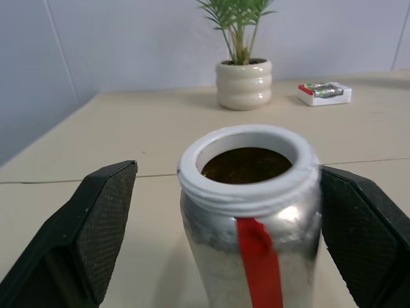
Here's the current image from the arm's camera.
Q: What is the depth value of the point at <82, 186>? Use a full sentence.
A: From the viewpoint of this photo, the point at <82, 186> is 7.1 cm away.
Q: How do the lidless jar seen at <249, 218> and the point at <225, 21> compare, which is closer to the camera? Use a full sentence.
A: Comparing the lidless jar seen at <249, 218> with the point at <225, 21>, the nearer to the camera is the lidless jar seen at <249, 218>.
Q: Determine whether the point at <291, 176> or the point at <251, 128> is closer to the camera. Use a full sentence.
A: Between the point at <291, 176> and the point at <251, 128>, the one more in the foreground is the point at <291, 176>.
